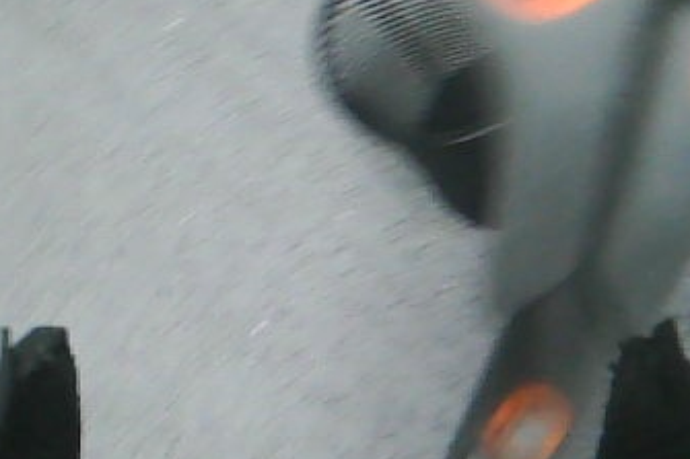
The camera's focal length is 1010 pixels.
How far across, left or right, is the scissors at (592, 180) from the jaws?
3.6cm right
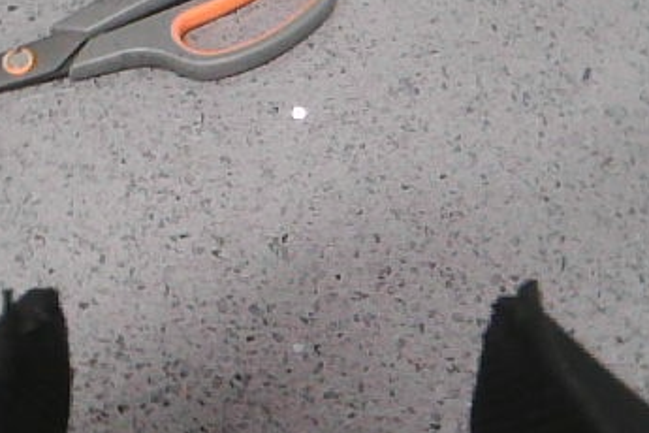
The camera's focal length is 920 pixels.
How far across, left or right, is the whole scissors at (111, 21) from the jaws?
5.7cm left
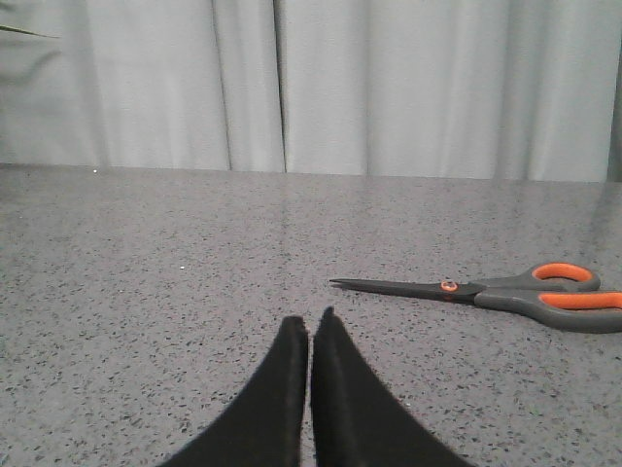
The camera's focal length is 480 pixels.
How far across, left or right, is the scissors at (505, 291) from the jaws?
13.0cm right
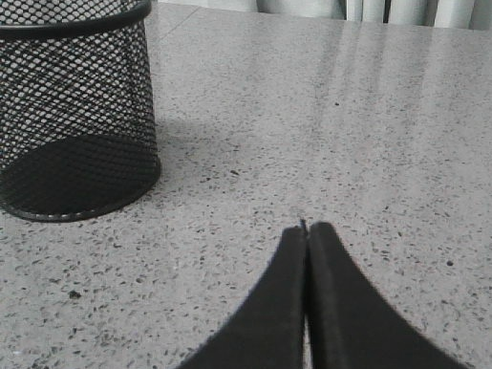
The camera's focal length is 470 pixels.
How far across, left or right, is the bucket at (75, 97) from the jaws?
9.8cm left
